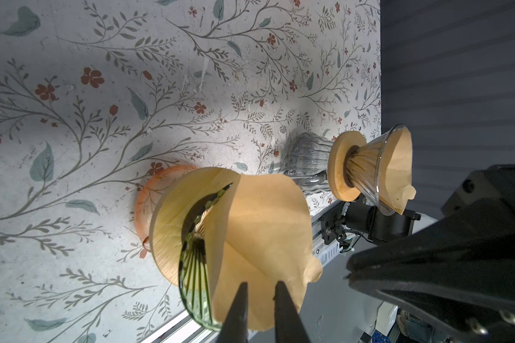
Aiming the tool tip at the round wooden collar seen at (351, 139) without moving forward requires 13.5 centimetres right and 0.5 centimetres up.
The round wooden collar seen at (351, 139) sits 29.2 centimetres from the camera.
